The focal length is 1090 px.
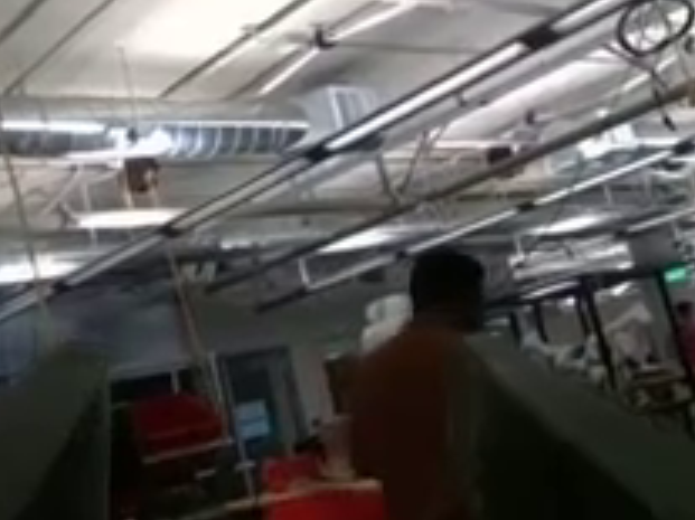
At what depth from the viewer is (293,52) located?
4.318 meters

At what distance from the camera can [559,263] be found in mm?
5319

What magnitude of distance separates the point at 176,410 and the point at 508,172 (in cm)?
201.1

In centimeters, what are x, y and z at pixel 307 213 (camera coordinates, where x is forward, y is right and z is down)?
(510.8, -19.9, -22.2)

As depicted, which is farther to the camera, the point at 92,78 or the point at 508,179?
the point at 508,179

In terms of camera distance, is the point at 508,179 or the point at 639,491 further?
the point at 508,179

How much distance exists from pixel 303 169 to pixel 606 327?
5.111ft

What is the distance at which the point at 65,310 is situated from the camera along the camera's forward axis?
4745 mm

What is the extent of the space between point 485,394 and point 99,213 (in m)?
4.694

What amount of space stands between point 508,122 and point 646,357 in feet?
4.010

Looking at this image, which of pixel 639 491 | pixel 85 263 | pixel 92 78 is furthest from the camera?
pixel 85 263

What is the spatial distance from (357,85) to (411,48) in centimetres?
34.0

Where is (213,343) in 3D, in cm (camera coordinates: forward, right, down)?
(488.6, -61.0, 37.4)

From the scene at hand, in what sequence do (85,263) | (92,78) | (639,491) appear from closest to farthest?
(639,491) < (92,78) < (85,263)

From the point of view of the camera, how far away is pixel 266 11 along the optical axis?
3949 mm

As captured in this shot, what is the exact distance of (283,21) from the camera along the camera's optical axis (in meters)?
4.083

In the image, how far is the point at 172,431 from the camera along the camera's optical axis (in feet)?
13.589

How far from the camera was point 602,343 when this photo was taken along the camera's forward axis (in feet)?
17.132

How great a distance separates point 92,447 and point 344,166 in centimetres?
499.7

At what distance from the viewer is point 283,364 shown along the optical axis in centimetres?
496.7

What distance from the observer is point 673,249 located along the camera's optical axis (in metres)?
5.356

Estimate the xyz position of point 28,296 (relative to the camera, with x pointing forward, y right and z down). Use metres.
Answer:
(4.721, -1.420, 0.168)

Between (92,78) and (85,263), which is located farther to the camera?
(85,263)
